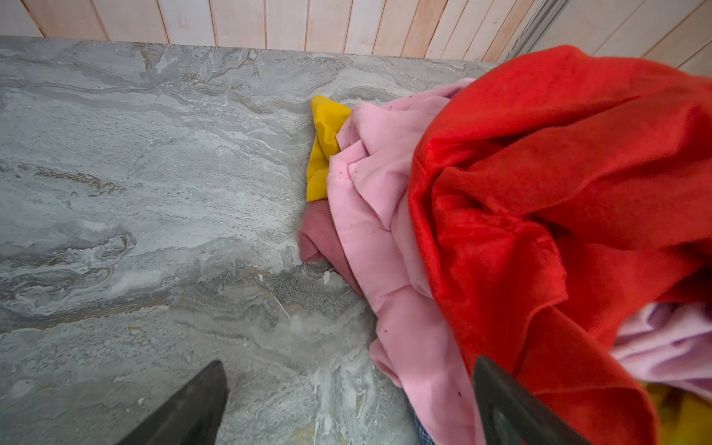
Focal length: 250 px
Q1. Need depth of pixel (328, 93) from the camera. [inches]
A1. 15.3

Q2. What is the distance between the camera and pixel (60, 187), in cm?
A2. 22.4

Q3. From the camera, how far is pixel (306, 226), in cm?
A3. 23.3

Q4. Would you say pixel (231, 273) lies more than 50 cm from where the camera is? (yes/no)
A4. no

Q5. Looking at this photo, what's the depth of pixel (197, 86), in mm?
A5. 325

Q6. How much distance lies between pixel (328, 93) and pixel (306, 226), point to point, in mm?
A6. 249

